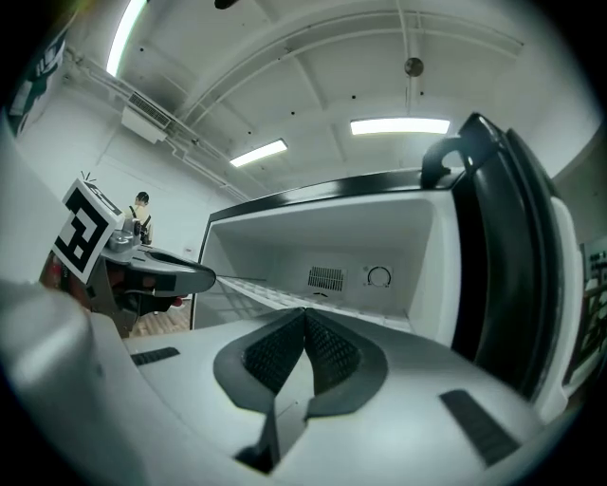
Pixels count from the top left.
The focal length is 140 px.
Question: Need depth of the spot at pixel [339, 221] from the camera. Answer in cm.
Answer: 14.4 centimetres

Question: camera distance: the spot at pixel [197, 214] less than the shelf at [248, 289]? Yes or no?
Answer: no

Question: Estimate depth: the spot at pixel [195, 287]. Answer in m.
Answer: 0.141 metres

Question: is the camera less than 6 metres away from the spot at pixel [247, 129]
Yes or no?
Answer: yes

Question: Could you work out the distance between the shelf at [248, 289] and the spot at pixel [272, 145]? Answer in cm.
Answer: 228.5 centimetres

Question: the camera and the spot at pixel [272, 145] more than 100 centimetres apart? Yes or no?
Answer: yes

